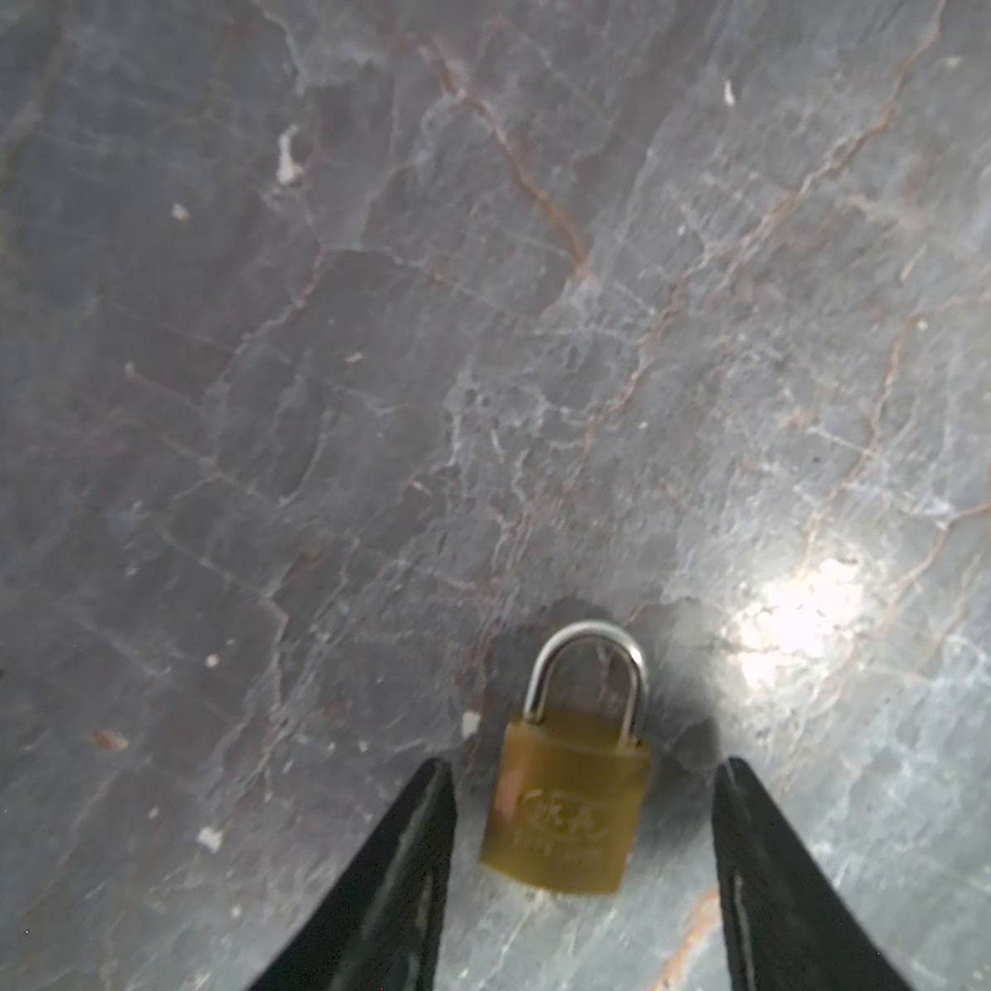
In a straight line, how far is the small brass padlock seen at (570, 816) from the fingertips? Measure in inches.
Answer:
0.2 inches
